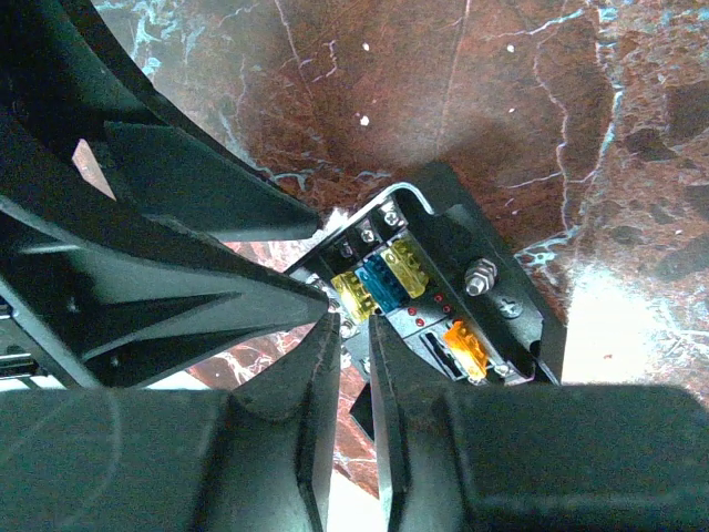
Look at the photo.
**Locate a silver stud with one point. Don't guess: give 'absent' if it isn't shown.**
(481,275)

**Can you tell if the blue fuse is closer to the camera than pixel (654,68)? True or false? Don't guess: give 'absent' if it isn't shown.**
false

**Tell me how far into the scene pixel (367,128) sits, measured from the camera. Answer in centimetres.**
about 16.2 centimeters

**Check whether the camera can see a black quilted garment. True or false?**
false

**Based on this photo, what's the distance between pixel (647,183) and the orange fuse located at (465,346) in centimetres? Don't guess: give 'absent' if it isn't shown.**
about 7.3 centimeters

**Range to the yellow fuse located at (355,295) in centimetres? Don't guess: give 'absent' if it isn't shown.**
about 15.6 centimeters

